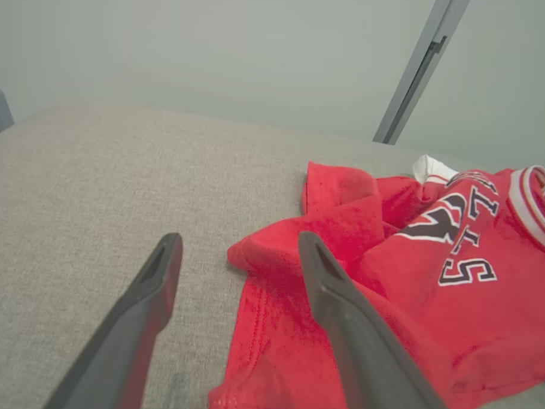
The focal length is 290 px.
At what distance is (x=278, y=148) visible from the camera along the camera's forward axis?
14.86 inches

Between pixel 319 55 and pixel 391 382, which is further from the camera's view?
pixel 319 55

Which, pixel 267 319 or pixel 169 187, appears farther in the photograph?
pixel 169 187

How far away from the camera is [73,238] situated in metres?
0.203

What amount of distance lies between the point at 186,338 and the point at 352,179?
0.613 feet

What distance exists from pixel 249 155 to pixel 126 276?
0.203 metres

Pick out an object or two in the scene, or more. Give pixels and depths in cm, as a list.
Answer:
- garment [432,279]: 19.0 cm

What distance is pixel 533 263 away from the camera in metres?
0.277

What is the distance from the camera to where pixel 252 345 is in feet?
0.556

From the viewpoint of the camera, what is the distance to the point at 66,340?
150 millimetres

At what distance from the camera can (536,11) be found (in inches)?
24.42

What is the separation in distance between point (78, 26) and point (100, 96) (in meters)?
0.147

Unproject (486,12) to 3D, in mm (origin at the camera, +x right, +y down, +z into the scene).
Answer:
(433, -388, 623)

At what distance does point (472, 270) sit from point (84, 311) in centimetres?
29.4

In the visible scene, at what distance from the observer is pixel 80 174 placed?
0.860 ft

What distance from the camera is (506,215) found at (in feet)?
1.002

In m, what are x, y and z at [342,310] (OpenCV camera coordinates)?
(0.017, 0.026, 0.073)
